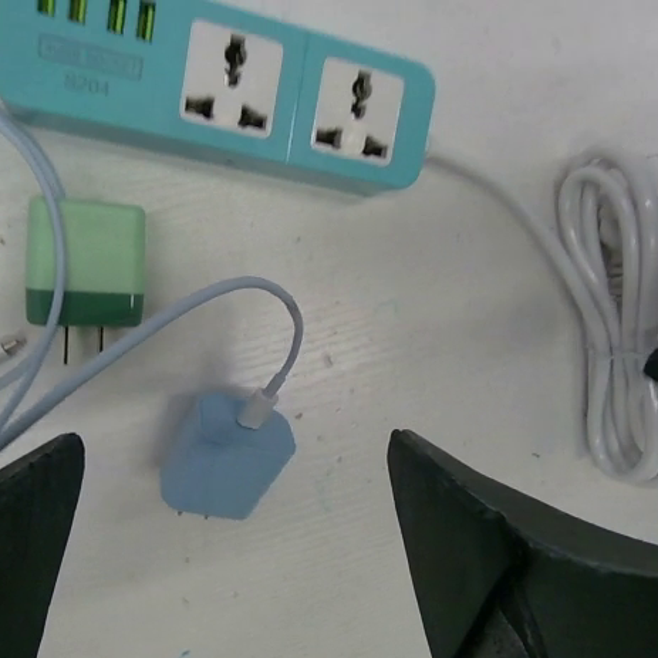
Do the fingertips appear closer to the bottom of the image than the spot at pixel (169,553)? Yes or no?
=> No.
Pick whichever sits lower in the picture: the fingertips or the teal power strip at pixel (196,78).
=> In the picture, the fingertips appear lower than the teal power strip at pixel (196,78).
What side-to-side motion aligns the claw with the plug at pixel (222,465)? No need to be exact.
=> 10 mm to the left, approximately.
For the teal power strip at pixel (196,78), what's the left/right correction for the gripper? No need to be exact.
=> Should be 16 mm to the left.
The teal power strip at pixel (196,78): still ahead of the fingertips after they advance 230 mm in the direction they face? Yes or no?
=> No.
